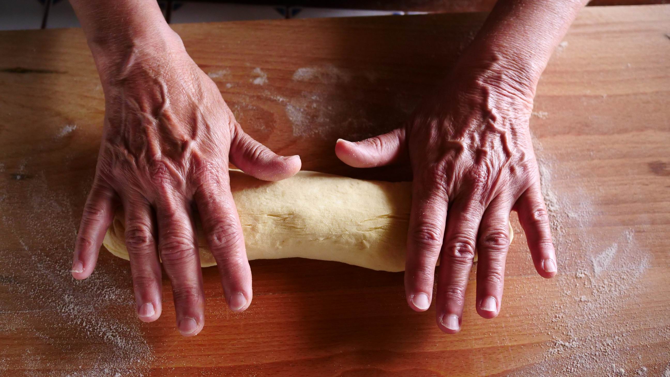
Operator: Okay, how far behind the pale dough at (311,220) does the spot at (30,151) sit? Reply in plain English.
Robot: By about 0.060 meters.
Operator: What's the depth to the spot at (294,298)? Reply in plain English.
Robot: That's 0.347 meters.
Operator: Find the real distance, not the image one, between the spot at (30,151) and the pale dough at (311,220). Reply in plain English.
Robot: I get 0.230 meters.
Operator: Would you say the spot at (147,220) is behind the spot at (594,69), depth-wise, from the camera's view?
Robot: nope
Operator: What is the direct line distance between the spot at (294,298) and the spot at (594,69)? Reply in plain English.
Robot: Around 0.318 meters, point to point.
